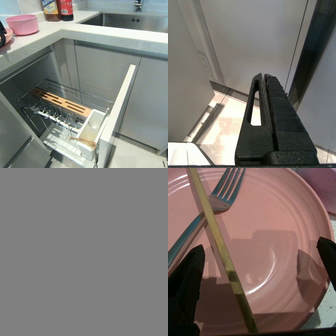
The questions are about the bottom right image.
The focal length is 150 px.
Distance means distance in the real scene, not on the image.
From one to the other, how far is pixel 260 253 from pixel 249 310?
0.05 m

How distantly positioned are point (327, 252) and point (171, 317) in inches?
4.23

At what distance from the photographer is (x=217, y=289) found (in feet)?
0.43

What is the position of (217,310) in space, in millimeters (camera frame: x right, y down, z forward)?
(-29, 48, 124)

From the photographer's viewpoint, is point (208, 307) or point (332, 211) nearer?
point (208, 307)

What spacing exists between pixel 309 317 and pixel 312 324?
0.03 meters

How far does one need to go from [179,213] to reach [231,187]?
0.206 feet

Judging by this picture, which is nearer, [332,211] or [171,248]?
[171,248]

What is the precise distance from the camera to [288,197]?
166 mm

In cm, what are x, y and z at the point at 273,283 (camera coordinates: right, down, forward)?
(1.9, 2.8, 13.5)

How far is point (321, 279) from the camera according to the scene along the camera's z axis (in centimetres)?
11.9

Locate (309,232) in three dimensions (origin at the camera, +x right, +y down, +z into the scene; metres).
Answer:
(0.057, -0.019, 0.150)

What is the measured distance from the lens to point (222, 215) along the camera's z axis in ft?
0.53

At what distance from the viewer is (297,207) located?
0.16m

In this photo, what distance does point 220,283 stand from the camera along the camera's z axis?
5.26 inches

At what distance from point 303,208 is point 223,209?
3.27 inches

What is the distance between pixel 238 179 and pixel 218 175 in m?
0.02

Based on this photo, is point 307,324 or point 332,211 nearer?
point 307,324

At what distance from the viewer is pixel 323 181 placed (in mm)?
142

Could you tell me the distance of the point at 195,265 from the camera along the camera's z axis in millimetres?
104

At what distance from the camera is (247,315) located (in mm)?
110
